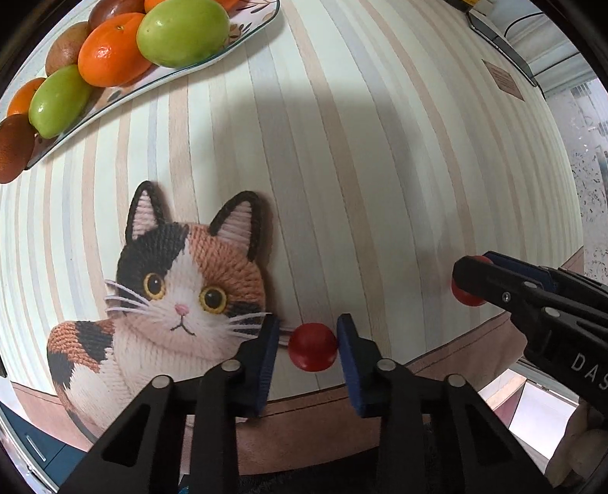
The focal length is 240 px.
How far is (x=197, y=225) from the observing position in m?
0.121

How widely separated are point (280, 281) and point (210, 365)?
0.067 meters

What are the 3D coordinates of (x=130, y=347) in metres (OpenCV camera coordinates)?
(-0.114, 0.064, 0.114)

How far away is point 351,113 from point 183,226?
0.121 meters

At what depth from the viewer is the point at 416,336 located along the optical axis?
13.4cm

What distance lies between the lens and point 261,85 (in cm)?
12.4

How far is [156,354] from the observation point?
0.116 m

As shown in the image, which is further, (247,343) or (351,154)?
(351,154)

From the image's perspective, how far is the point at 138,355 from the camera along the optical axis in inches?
4.49

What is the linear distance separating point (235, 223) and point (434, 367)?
0.538ft

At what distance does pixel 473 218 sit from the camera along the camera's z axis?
0.140 m

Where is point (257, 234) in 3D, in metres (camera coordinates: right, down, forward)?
(-0.024, -0.007, 0.124)

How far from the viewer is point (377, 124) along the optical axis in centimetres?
13.2

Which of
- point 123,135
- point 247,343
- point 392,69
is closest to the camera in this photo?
point 247,343

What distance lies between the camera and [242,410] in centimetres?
6.2

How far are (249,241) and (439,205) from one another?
0.397 feet

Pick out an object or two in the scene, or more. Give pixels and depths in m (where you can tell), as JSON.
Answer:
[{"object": "fruit plate", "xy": [247, 44]}, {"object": "small red tomato", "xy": [312, 346], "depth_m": 0.112}]

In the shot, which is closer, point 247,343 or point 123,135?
point 247,343
